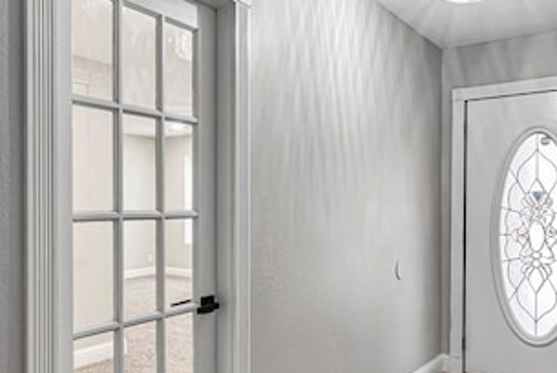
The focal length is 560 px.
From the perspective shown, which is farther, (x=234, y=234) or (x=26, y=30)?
(x=234, y=234)

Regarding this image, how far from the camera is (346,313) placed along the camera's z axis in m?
2.93

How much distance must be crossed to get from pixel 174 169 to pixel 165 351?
0.64 metres

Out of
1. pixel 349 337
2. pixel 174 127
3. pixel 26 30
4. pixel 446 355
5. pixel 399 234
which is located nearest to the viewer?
pixel 26 30

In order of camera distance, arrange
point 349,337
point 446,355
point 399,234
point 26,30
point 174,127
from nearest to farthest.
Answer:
point 26,30 < point 174,127 < point 349,337 < point 399,234 < point 446,355

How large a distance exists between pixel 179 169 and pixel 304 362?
3.71ft

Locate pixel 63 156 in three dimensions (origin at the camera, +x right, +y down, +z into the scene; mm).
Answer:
(-589, -81, 1490)

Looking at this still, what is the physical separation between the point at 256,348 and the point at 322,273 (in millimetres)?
611

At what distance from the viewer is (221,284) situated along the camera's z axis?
2.11 m

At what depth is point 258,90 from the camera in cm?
229

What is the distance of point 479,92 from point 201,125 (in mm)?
2687

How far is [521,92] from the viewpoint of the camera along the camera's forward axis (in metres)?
3.99

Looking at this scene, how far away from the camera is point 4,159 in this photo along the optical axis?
1319 mm

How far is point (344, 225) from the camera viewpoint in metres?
2.93

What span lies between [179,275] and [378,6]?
213 cm

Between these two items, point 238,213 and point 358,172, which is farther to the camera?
point 358,172

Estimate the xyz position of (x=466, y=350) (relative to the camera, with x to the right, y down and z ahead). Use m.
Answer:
(1.33, 1.18, 4.15)

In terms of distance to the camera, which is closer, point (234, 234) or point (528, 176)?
point (234, 234)

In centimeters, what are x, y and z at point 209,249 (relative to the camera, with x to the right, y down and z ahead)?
(-27, 24, 210)

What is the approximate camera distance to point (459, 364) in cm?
417

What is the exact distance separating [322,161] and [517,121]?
1914mm

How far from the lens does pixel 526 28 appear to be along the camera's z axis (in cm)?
385

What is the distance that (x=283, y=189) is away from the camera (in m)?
2.43
